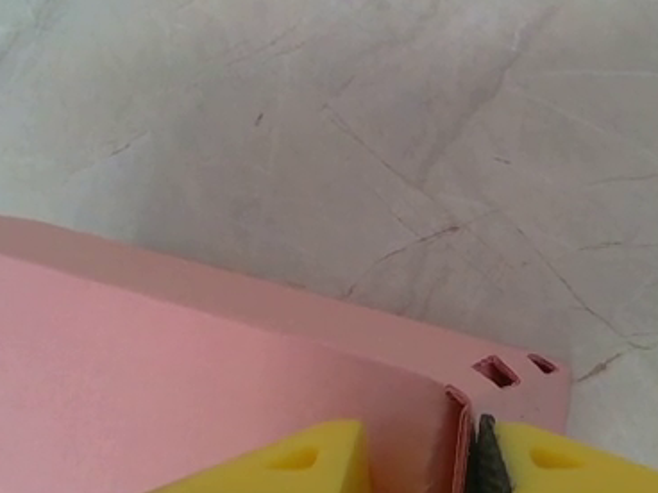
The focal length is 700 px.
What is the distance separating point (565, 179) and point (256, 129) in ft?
0.331

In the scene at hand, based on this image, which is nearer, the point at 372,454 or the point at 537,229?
the point at 372,454

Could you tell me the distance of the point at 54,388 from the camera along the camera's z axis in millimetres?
121

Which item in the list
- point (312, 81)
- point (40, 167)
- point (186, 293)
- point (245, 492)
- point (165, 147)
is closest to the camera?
point (245, 492)

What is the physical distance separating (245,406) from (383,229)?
0.358 ft

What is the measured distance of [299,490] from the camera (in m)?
0.074

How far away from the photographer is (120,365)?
116 mm

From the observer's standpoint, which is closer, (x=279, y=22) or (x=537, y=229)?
(x=537, y=229)

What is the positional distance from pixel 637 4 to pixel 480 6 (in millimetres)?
45

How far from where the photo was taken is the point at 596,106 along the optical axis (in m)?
0.181

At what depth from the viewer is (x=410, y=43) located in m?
0.209

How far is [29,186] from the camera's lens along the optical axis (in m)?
0.273

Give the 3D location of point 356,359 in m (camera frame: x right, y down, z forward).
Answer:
(0.004, 0.015, 0.097)

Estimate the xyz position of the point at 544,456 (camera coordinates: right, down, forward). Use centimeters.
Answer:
(2.5, 2.4, 7.9)

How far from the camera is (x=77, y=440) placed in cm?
11.8

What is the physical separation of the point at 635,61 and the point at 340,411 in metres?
0.135

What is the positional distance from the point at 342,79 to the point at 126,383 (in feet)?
0.430

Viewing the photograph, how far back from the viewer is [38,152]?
0.896ft

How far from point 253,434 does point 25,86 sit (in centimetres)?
22.4

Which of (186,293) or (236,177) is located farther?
(236,177)

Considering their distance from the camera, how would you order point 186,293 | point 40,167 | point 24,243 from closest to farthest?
point 186,293 → point 24,243 → point 40,167

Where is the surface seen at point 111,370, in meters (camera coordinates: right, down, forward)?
(-0.034, 0.019, 0.116)

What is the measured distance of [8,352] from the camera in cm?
12.7
